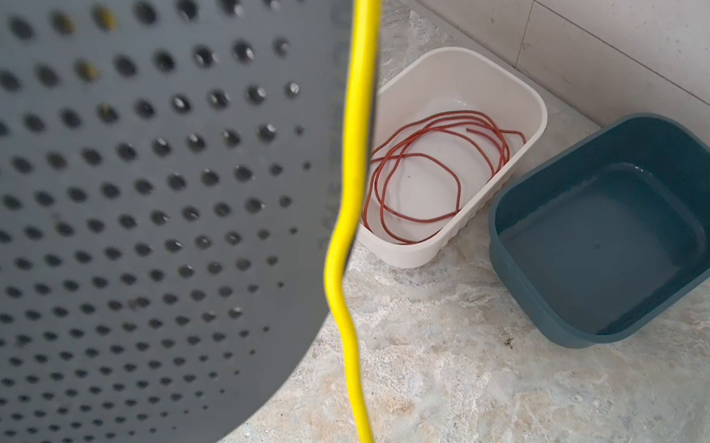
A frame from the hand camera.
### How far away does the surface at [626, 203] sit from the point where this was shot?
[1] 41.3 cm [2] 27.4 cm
1

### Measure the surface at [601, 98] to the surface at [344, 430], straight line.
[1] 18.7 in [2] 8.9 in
1

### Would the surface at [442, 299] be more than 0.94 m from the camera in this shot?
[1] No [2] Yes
1

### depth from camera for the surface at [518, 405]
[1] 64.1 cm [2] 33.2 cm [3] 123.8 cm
2

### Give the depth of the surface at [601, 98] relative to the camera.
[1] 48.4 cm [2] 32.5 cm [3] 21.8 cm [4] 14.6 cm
1

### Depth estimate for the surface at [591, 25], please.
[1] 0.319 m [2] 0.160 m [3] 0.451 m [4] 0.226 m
3

